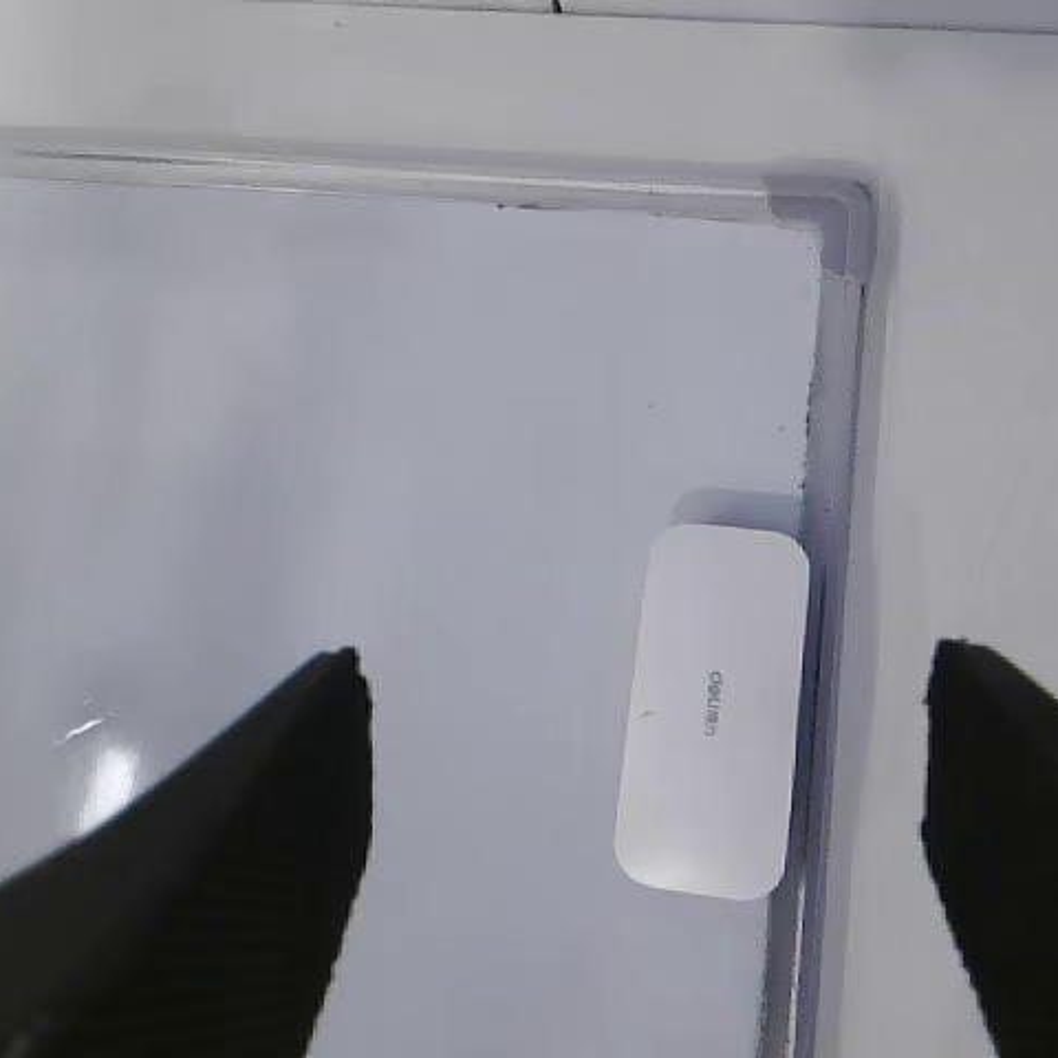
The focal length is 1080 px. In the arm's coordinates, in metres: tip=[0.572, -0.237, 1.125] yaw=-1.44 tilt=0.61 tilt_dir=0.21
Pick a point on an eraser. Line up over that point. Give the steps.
Eraser: at (713, 710)
Spot straight below the gripper: (669, 698)
Gap right in the image ~ 0.016 m
Gap up in the image ~ -0.004 m
Image right, in the arm's axes = (cos(yaw), sin(yaw)) = (cos(-1.44), sin(-1.44)) = (0.130, -0.991)
Image up, in the arm's axes = (-sin(yaw), cos(yaw)) = (0.991, 0.130)
Move = gap right * image right + gap up * image up = 0.016 * (0.130, -0.991) + (-0.004) * (0.991, 0.130) = (-0.002, -0.016) m
Target = tip + move = (0.572, -0.237) + (-0.002, -0.016) = (0.570, -0.253) m
Length of the move = sqrt((-0.002)**2 + (-0.016)**2) = 0.016 m
Lined up before moving (within 0.02 m)? 0.016 < 0.02, so yes
